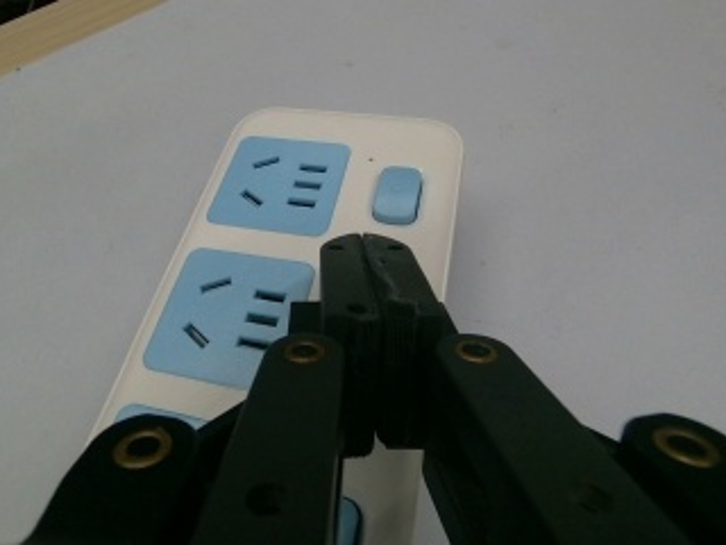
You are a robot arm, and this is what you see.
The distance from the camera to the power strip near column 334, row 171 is 14 cm.
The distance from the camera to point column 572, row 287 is 15 cm.
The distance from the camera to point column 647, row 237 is 15 cm.
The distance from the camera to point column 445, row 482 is 7 cm.
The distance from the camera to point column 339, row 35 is 22 cm.
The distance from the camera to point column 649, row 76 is 19 cm.
